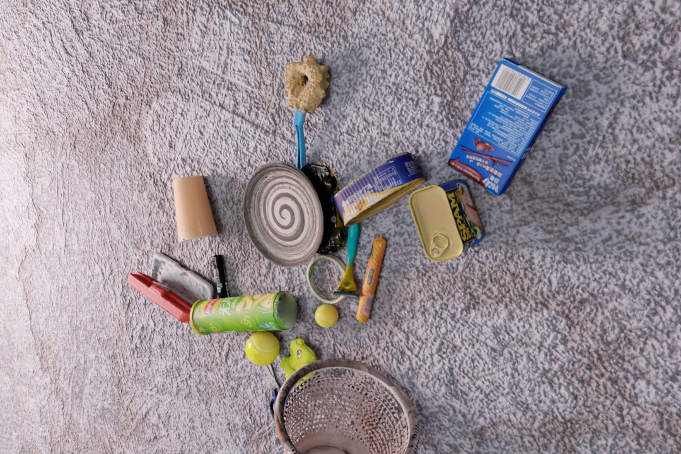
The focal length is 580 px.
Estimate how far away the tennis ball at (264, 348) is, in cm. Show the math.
Opposite edges: (245, 348), (279, 348)
Actual size across the view ~ 6.6 cm
Apparent size = 279 - 245 = 34 px
Depth = focal length * actual size / apparent size = 580 * 6.6 / 34 = 112.6 cm
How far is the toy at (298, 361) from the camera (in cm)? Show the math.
Opposite edges: (301, 337), (297, 386)
Actual size across the view ~ 9.0 cm
Apparent size = sqrt((301 - 297)**2 + (386 - 337)**2) = 49 px
Depth = focal length * actual size / apparent size = 580 * 9.0 / 49 = 106.5 cm
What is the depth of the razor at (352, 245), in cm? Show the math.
Opposite edges: (349, 226), (348, 295)
Actual size across the view ~ 11.4 cm
Apparent size = sqrt((349 - 348)**2 + (295 - 226)**2) = 69 px
Depth = focal length * actual size / apparent size = 580 * 11.4 / 69 = 95.8 cm
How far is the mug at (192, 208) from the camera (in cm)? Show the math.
Opposite edges: (186, 176), (198, 237)
Actual size across the view ~ 12.3 cm
Apparent size = sqrt((198 - 186)**2 + (237 - 176)**2) = 62 px
Depth = focal length * actual size / apparent size = 580 * 12.3 / 62 = 115.1 cm
